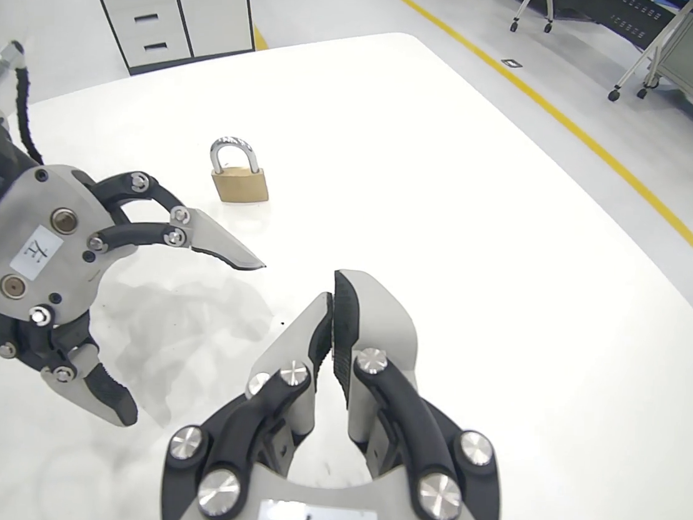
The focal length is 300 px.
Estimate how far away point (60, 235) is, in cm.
13.0
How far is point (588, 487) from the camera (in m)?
0.164
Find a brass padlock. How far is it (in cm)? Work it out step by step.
Position in the image: (237, 182)
Edge pixels: (230, 137), (243, 202)
Apparent size = sqrt((243 - 230)^2 + (202 - 137)^2) = 66 px
True size ≈ 5.6 cm
Distance = focal length * true size / apparent size = 300 * 5.6 / 66 = 25.5 cm
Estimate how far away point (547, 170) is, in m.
0.294
